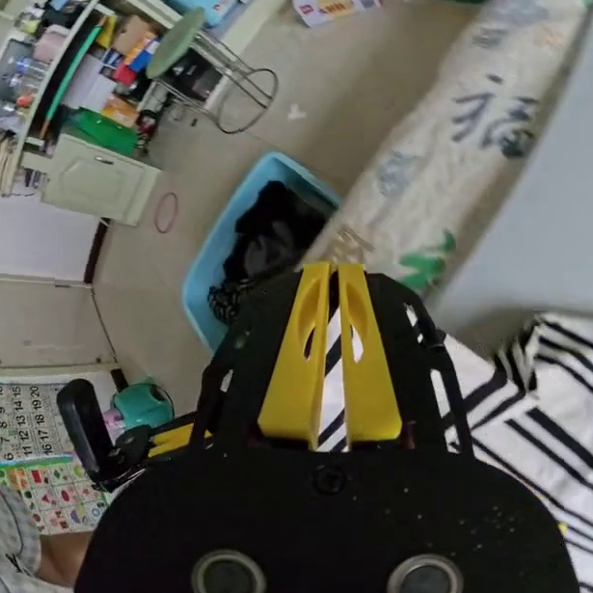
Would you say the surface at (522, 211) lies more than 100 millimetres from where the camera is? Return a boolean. True
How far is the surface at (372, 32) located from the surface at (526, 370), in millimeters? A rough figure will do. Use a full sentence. The Euclidean distance from the surface at (372, 32) to the surface at (526, 370) measures 1269 millimetres.
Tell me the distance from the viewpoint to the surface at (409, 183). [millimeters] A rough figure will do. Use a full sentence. The surface at (409, 183) has a depth from the camera of 266 millimetres.
